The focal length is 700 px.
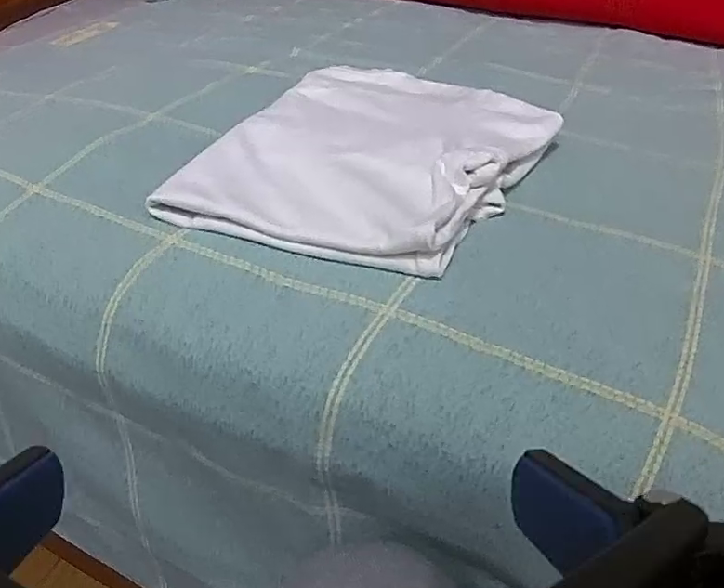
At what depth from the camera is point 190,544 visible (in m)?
0.36

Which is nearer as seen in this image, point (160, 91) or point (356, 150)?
point (356, 150)

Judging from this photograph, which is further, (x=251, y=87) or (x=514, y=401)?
(x=251, y=87)

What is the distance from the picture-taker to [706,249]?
1.344 ft

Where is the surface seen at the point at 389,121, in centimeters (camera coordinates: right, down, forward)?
(1.9, -11.4, 44.8)

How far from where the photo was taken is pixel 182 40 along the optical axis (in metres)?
0.83

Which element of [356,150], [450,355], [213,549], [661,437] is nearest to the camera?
[661,437]

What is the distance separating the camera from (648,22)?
837 mm

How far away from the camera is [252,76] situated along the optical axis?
26.66 inches

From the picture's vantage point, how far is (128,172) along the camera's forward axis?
1.499 ft

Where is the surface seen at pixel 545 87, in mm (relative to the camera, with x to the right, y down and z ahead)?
(185, -204, 654)

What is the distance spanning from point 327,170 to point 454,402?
0.17 metres

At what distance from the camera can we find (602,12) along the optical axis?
0.85m

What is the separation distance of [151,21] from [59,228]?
0.66m

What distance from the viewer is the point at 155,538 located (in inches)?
14.75

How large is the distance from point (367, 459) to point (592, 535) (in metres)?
0.17

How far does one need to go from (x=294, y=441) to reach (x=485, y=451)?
3.20 inches
